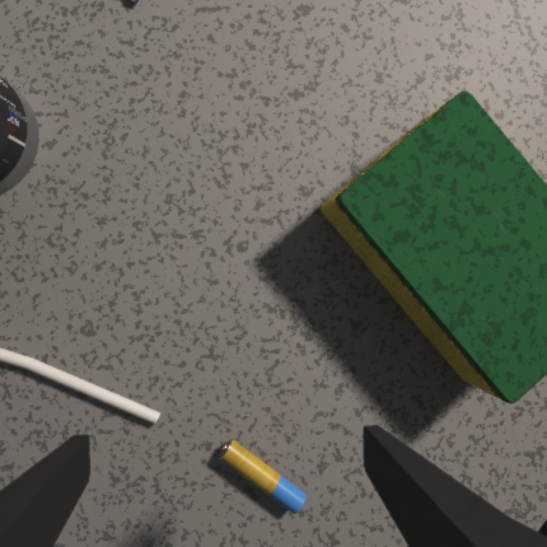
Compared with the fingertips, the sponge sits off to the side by 105 millimeters to the right.
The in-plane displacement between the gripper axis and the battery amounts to 16 millimeters to the right and 42 millimeters down.
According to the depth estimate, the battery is 233 millimeters from the camera.
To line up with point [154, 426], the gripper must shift left.
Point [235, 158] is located 140 millimeters from the end effector's fingertips.
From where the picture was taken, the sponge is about 212 millimeters away.
